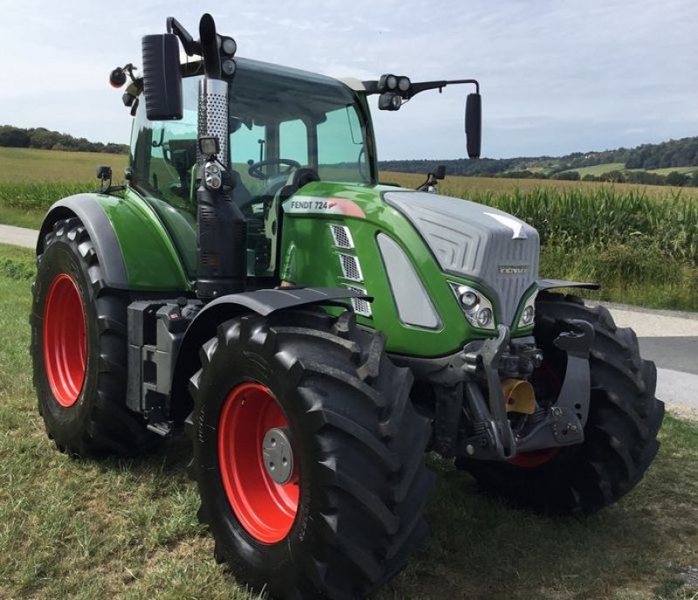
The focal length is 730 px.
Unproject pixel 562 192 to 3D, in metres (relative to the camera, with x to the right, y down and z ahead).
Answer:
(3.88, -1.95, 13.36)

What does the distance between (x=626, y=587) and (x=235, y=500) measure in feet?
5.63

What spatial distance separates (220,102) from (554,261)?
9.92 meters

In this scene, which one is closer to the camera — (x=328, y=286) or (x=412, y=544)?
(x=412, y=544)

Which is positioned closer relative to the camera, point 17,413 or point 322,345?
point 322,345

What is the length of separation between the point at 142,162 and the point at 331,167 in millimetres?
1203

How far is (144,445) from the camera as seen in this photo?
13.5ft

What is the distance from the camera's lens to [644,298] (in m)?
11.4

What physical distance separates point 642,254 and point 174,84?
10349 mm

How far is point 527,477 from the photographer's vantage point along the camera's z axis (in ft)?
12.7

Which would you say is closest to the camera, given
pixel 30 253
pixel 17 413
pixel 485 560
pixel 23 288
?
pixel 485 560

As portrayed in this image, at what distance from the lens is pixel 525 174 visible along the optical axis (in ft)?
65.9

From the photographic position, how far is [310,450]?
8.38 feet

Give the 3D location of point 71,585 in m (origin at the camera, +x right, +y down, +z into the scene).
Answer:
(-1.11, 1.14, 2.94)

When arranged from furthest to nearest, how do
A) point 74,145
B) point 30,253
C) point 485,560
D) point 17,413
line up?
point 74,145, point 30,253, point 17,413, point 485,560

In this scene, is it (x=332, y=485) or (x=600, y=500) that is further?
(x=600, y=500)

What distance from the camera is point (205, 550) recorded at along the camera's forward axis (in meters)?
3.27

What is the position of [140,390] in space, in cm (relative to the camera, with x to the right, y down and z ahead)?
(-107, 47, 377)

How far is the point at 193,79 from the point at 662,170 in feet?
63.1

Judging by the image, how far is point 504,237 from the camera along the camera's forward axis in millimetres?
3141

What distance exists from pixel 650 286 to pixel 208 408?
10062mm

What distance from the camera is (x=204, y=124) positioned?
3.38 m

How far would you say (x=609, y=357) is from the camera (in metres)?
3.52
